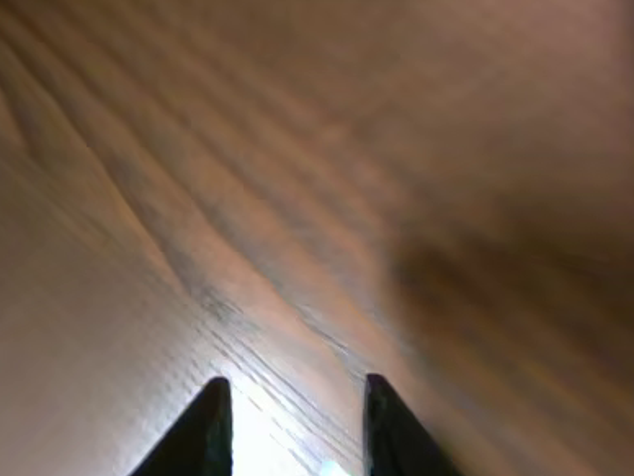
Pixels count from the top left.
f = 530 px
Work out whether point (546, 439) or point (97, 110) is the more distant one.
point (97, 110)

Estimate the true distance between point (290, 463) and point (546, 439). Measure in cm. No need to be exact. Just the number.
7

What's the length of the vector from point (97, 110) to point (102, 409)? Measure in cm. No need to be exact. Just the number.
10

Where along the depth axis is point (290, 345), counting from the camera? Measure in cm. No need to be exact. Just the number.
15

